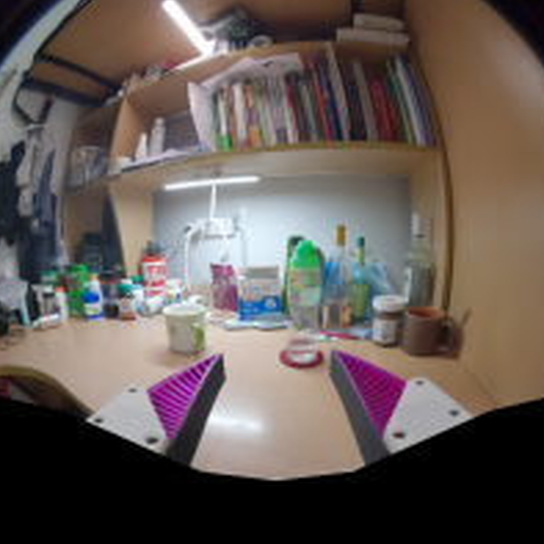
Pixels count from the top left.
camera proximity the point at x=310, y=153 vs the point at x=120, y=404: point at x=120, y=404
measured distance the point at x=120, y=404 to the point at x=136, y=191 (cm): 91.4
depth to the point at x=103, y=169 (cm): 70.8
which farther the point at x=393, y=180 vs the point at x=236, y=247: point at x=236, y=247
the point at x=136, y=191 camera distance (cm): 78.5
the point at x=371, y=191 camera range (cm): 80.7
